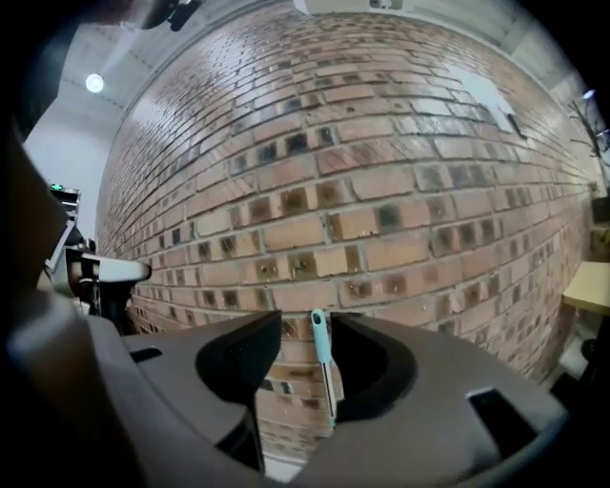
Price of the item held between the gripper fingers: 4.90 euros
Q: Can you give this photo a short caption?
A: Gripper facing a brick wall
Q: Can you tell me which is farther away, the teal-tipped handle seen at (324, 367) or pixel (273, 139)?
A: Pixel (273, 139).
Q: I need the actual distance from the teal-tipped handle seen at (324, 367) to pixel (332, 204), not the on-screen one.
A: 31.7 cm.
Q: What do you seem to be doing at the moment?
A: I seem to be holding a small tool in my gripper in front of a wall.
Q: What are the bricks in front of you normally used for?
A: Building walls
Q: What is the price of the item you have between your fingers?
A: 4.90 euros
